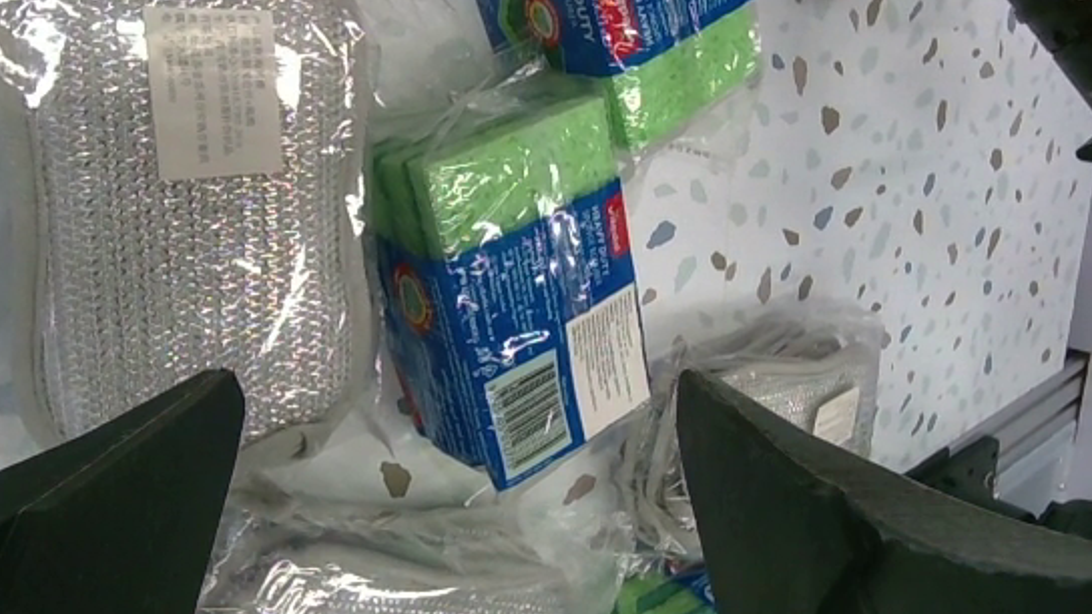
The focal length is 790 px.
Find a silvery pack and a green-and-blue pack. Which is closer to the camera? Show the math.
Silvery pack: at (185, 167), depth ≈ 18.7 cm
Green-and-blue pack: at (516, 287), depth ≈ 24.7 cm
Depths: 18.7 < 24.7
Answer: silvery pack
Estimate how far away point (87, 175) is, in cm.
17.6
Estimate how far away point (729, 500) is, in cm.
11.5
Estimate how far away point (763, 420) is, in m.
0.113
